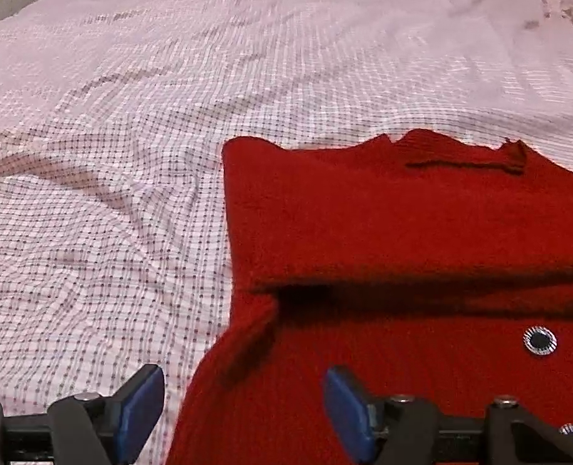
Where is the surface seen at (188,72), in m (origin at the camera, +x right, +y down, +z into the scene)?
(-0.119, -0.201, 0.552)

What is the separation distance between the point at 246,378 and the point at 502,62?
63.6 cm

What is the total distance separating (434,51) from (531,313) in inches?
20.32

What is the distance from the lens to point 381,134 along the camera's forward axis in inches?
17.54

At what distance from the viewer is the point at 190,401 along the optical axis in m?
0.199

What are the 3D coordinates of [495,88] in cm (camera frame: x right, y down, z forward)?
(27.4, -19.0, 54.8)

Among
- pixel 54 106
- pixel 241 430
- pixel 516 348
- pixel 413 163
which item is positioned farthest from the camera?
pixel 54 106

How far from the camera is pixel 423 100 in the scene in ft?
1.575

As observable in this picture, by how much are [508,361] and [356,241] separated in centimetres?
11.9

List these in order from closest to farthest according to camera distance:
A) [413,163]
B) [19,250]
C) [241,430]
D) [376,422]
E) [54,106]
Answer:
[376,422] → [241,430] → [19,250] → [413,163] → [54,106]

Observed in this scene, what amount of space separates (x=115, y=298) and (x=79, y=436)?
8.43 inches

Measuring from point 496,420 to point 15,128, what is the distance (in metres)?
0.501

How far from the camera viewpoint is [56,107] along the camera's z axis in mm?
473

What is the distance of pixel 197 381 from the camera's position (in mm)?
206

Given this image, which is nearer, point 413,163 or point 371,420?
point 371,420

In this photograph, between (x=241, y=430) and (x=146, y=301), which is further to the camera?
(x=146, y=301)

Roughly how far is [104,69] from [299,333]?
49.1cm

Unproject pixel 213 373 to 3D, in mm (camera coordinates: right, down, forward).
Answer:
(-34, 67, 212)

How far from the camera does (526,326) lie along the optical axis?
265mm

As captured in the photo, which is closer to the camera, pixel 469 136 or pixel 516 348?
pixel 516 348

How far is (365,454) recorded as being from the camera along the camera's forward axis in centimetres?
9.8

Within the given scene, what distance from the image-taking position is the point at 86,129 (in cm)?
43.3

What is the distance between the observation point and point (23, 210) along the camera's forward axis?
0.346m
